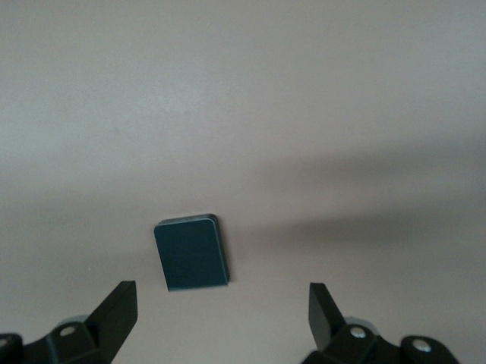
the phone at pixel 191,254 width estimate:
75 millimeters
